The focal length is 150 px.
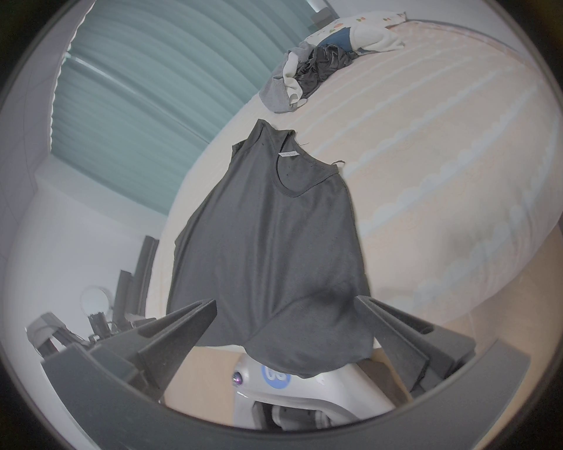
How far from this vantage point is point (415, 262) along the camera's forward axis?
0.318 feet

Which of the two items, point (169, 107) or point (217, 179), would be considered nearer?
point (217, 179)

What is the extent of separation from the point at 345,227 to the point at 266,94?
0.509m

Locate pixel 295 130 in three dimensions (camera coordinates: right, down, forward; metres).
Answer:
(0.031, -0.209, 0.304)

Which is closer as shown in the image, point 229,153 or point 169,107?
point 229,153

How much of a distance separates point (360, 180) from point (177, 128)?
194.4 centimetres

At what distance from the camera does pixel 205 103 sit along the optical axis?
1174mm

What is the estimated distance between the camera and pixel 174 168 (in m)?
1.679

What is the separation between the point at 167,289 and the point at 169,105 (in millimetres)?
1716

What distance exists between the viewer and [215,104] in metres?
1.202

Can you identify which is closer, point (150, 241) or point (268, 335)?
point (268, 335)

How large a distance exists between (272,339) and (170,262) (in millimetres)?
636

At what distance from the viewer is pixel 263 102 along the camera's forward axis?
1.344 ft

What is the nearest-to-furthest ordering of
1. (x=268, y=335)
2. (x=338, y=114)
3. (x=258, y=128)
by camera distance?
(x=268, y=335) < (x=338, y=114) < (x=258, y=128)

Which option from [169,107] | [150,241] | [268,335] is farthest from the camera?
[150,241]

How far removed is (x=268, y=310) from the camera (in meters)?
0.170

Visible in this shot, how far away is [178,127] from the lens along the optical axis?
1.283 m

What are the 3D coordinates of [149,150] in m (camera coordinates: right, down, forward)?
(-1.603, -0.904, 1.365)

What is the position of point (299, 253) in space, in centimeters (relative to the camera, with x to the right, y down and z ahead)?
(2.2, 3.4, 17.5)

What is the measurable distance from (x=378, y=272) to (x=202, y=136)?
6.380 ft

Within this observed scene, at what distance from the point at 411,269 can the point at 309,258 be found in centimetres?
10.0

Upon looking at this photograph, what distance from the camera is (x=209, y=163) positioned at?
74.8 cm

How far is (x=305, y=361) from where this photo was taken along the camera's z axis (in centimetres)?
12.9
